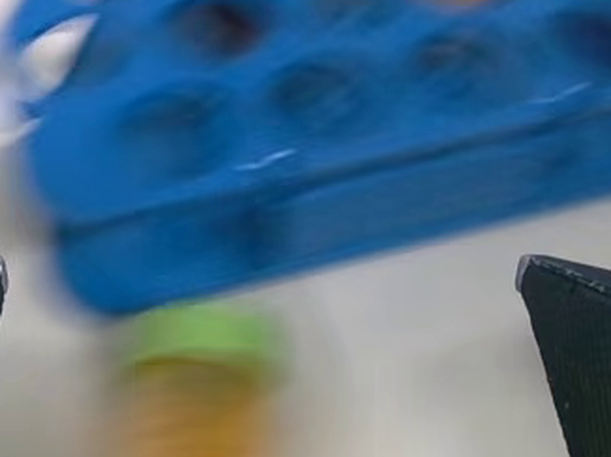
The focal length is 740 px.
- how far away is point column 270, row 233 from the camera in this shot
- around 183 millimetres
- Looking at this photo, what's the depth of point column 328, row 42?
- around 187 millimetres
- Using depth, how far is point column 270, row 233 from point column 328, row 42?
- around 50 millimetres
- What's the range from the camera to point column 533, row 130?
- around 184 millimetres
- How far is point column 90, row 163 from point column 287, row 274?
- around 62 millimetres
- Which sits in front relative to the camera, point column 90, row 163 or point column 287, row 274?
- point column 90, row 163
- Could you check if point column 83, row 319 is closer to the camera than 75 millimetres?
- no
